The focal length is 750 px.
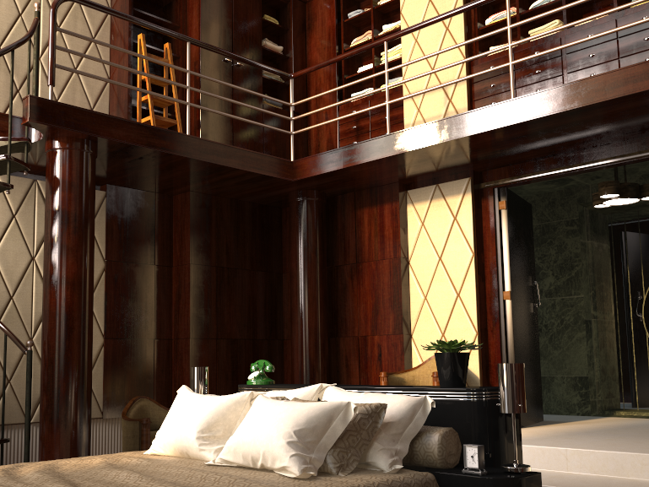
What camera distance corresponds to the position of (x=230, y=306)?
6353 millimetres

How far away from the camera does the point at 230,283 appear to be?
639 centimetres

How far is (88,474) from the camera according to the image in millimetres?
2658

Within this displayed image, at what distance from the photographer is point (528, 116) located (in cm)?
460

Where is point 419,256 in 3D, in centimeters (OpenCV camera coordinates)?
(75, 10, 595)

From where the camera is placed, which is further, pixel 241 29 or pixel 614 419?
pixel 241 29

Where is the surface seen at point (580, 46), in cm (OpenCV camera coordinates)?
(176, -135, 529)

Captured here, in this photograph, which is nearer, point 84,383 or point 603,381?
point 84,383

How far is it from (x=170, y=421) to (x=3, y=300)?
2.63 meters

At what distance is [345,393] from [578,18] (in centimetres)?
380

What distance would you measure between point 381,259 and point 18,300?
9.13ft

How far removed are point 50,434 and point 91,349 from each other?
1.85ft

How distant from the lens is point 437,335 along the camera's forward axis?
575 centimetres

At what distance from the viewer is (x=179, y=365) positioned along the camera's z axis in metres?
6.05

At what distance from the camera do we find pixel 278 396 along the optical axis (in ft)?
11.0

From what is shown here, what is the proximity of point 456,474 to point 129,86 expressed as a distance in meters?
3.44

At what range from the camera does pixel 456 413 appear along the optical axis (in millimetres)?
3008

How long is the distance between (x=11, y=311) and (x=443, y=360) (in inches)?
133

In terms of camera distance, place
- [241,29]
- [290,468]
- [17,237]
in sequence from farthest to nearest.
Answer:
[241,29] > [17,237] > [290,468]

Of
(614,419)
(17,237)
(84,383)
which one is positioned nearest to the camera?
(84,383)

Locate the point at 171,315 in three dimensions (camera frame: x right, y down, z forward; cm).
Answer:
(-127, 60, 618)

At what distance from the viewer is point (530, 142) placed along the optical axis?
505cm

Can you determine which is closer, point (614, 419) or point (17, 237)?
point (17, 237)
